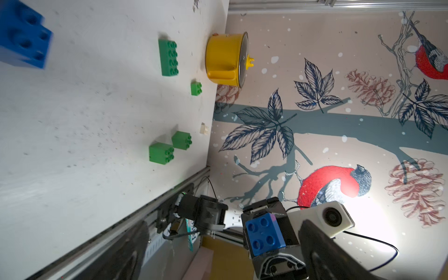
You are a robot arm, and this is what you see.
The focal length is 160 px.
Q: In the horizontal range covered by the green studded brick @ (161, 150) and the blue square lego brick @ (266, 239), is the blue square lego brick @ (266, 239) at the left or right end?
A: right
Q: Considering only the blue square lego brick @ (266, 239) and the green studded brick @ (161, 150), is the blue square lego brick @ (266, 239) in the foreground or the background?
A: the foreground
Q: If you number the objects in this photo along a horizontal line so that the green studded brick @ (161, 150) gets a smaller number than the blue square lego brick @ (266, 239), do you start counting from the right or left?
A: left
